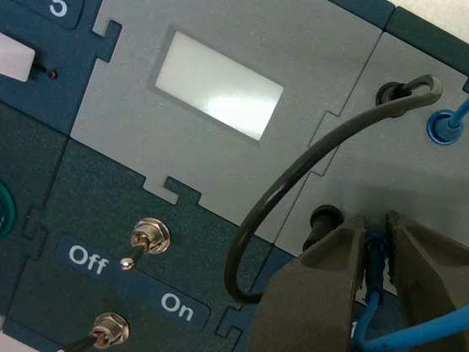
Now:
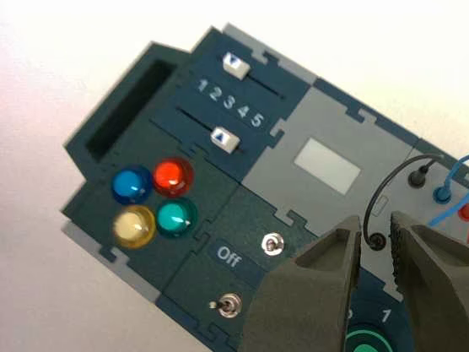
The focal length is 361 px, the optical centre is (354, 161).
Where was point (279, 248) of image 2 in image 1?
[164, 242]
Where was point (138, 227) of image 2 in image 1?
out of view
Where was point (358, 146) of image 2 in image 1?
[270, 39]
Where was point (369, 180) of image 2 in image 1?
[302, 108]
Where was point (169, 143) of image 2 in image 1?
out of view
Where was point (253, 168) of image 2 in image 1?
[83, 105]
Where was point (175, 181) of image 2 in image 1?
out of view
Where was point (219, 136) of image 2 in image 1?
out of view
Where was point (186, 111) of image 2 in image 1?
out of view
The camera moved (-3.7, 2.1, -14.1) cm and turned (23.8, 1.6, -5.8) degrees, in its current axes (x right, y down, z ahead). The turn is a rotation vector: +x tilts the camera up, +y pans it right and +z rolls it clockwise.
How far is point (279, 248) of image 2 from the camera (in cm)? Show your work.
Same point in image 1: (164, 242)
Lens distortion: small
With the camera's turn undone = (164, 242) rotated by (-23.8, -1.6, 5.8) degrees = (94, 403)
Disparity in x = 94 - 279 = -185 px
Pixels from centre = 94 - 354 = -260 px
Depth = (focal length * move right - pixels from centre * move ahead) / disparity = (361 * (-3.7) - (-260) * (-14.1)) / (-185) = (-1335.7 - 3666) / (-185) = -5001.7 / (-185) = 27.0 cm
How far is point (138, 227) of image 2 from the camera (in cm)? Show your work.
Same point in image 1: out of view, so can't triangulate
Depth by eye ≈ 27.1 cm
